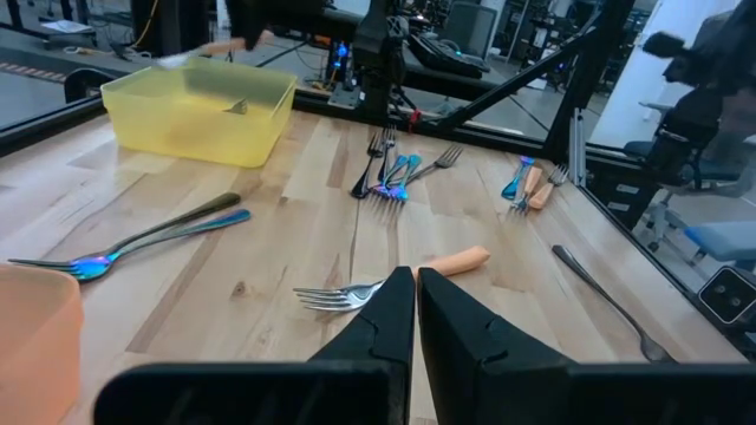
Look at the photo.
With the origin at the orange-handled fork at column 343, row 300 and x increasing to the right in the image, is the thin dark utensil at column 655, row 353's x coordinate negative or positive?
positive

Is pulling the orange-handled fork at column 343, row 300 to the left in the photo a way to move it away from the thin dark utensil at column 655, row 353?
yes

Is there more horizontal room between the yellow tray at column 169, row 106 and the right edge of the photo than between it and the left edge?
yes

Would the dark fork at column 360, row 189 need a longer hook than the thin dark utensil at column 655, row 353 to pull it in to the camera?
yes

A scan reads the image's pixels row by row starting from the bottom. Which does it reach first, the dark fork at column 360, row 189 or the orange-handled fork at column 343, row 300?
the orange-handled fork

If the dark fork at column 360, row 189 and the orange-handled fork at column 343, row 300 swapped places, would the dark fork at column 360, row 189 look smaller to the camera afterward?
no

